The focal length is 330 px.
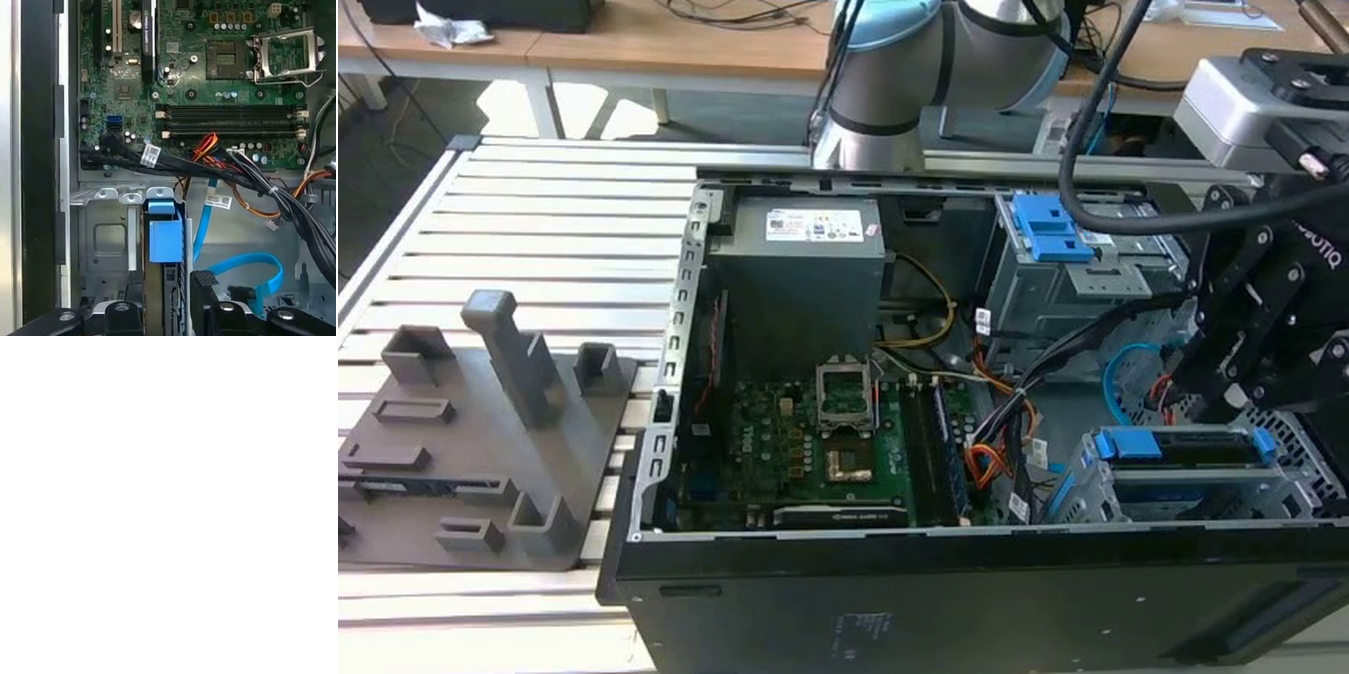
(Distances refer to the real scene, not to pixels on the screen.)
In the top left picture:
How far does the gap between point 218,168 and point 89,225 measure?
0.520 feet

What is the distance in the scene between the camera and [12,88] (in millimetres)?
355

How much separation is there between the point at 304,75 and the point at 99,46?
0.215m

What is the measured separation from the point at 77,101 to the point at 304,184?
25.2cm

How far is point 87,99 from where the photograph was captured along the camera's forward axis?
0.333 m

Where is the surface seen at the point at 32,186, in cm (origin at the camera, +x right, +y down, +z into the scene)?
(-7.9, 1.1, 18.5)

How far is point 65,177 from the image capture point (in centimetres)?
19.3

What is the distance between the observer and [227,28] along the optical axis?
35.4cm

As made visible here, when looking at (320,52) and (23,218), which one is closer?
(23,218)

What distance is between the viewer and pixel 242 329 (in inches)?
4.03

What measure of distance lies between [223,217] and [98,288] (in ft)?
0.519

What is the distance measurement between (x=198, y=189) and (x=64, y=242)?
0.647 ft

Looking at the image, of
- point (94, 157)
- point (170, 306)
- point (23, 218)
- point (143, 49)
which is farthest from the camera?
point (94, 157)

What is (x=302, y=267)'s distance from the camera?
32.0 centimetres

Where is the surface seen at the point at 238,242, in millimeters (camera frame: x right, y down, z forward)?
(79, 83, 374)

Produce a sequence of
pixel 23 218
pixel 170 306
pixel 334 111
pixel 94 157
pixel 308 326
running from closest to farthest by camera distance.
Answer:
pixel 308 326 → pixel 23 218 → pixel 170 306 → pixel 94 157 → pixel 334 111

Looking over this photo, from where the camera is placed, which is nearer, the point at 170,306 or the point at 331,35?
the point at 170,306

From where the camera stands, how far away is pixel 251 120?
34.8 centimetres

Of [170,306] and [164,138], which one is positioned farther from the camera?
[164,138]

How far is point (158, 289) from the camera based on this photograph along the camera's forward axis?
213 mm

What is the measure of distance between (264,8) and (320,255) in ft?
0.857

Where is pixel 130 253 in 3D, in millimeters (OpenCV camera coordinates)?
(-25, 55, 210)

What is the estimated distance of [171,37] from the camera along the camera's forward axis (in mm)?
350
